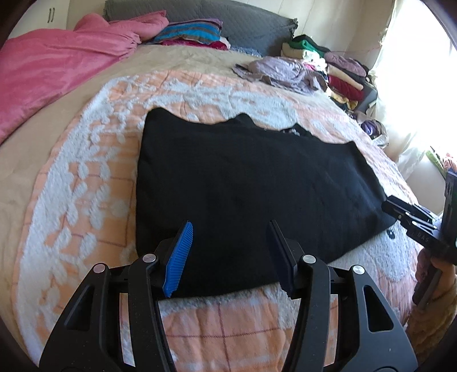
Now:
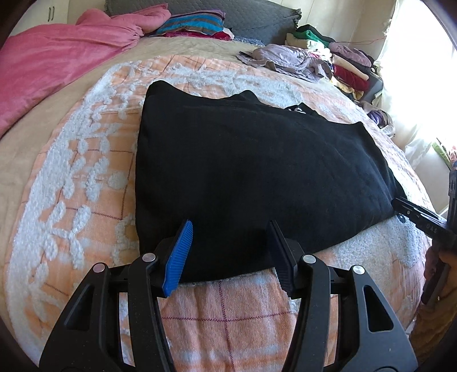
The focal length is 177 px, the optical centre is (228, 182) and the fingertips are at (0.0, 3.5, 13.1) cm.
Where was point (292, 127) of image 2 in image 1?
[286, 152]
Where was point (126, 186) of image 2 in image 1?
[128, 214]
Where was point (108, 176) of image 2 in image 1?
[110, 204]
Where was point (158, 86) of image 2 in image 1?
[157, 113]
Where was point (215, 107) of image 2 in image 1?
[212, 133]
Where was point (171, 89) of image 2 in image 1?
[169, 115]
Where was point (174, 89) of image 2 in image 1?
[172, 116]
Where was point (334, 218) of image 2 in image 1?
[322, 242]
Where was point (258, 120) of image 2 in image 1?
[254, 146]
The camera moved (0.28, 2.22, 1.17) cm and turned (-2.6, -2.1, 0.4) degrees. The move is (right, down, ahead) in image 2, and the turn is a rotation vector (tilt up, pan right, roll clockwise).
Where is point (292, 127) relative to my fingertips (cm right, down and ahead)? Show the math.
In image 1: (286, 152)
Lens distortion: too large to triangulate
Depth ≈ 21.2 cm
Right of the camera ≈ 8.4 cm
Down from the camera ≈ -7.2 cm
Offset = (right, down, depth) - fingertips = (8.4, -7.2, 21.2) - (0.0, 3.5, 13.1) = (8.4, -10.7, 8.1) cm
If I closed now, would that point be between the fingertips? no
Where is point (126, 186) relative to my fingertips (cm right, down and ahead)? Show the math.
In image 1: (128, 214)
Lens distortion: too large to triangulate
Depth ≈ 14.2 cm
Right of the camera ≈ -9.3 cm
Down from the camera ≈ 0.3 cm
Offset = (right, down, depth) - fingertips = (-9.3, 0.3, 14.2) - (0.0, 3.5, 13.1) = (-9.3, -3.2, 1.1) cm
If I closed now, would that point be between the fingertips? no
